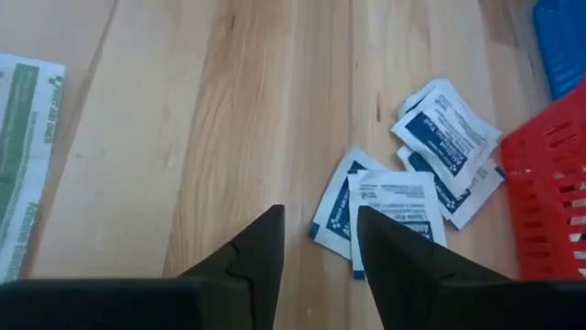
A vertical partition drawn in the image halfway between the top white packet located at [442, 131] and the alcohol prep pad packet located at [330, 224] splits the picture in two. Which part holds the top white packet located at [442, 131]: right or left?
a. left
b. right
b
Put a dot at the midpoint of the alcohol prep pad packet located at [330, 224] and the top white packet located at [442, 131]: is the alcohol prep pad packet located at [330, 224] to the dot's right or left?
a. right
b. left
b
